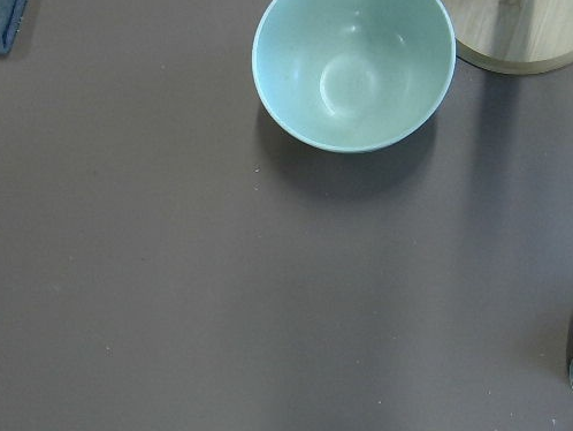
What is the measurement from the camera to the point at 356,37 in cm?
39.6

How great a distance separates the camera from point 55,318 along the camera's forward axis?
16.67 inches

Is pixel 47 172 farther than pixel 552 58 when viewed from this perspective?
Yes

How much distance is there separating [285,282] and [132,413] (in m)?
0.15

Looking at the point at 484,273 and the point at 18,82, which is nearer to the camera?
the point at 484,273

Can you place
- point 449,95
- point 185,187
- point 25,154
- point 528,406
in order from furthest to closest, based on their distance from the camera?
point 25,154, point 185,187, point 449,95, point 528,406

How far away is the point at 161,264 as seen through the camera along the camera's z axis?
414 millimetres

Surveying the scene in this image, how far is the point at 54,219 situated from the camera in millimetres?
435

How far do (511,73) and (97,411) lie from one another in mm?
397

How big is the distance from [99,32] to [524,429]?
444mm

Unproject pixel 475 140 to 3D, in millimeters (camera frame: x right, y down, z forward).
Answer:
(139, -55, 382)

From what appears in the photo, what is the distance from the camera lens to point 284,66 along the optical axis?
382 mm

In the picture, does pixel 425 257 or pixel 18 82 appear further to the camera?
pixel 18 82

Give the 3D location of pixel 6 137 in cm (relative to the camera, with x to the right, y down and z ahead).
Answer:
(-23.1, -6.4, 45.3)

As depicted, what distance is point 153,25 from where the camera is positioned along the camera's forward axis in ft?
1.45

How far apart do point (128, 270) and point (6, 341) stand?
4.41 inches

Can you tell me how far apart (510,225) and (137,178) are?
0.28 meters

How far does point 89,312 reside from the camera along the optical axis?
41.9 cm

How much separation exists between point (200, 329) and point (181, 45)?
226 mm

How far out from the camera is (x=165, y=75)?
435 mm

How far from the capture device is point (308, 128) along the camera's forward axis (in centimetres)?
37.6

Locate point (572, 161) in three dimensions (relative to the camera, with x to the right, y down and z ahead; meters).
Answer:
(0.203, -0.038, 0.367)

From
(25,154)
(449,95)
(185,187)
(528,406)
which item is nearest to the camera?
(528,406)
